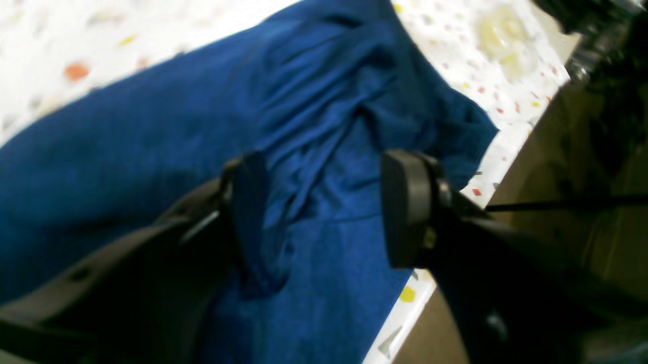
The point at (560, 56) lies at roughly 46 centimeters from the camera.
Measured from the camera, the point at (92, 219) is 13 centimeters away.
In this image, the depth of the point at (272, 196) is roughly 17 centimeters.
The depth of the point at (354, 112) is 21 centimeters.
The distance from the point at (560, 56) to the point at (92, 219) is 64 centimeters.
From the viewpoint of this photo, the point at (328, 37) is 20 centimeters away.
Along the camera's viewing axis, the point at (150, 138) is 14 centimeters out.
